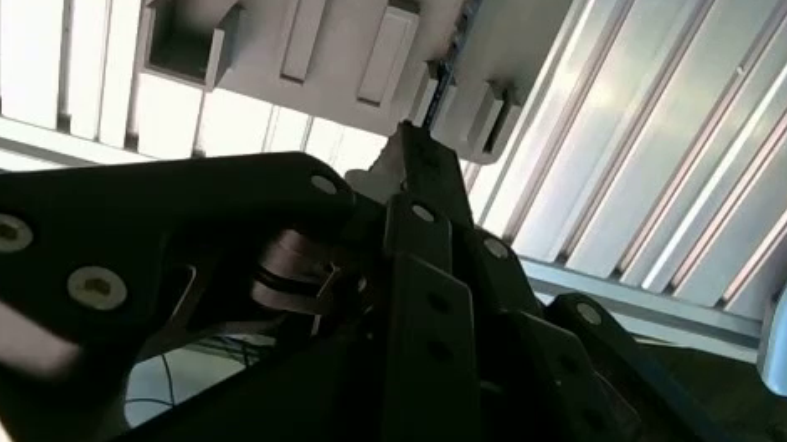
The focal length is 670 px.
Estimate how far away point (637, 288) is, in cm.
44.1
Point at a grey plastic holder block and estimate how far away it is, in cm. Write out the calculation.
Pixel: (397, 29)
Opposite edges: (372, 106), (406, 2)
Apparent size = √((406 − 372)² + (106 − 2)²) = 109 px
Actual size ≈ 5.7 cm
Depth = focal length × actual size / apparent size = 670 × 5.7 / 109 = 35.0 cm
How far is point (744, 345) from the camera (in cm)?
46.0
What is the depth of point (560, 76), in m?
0.36
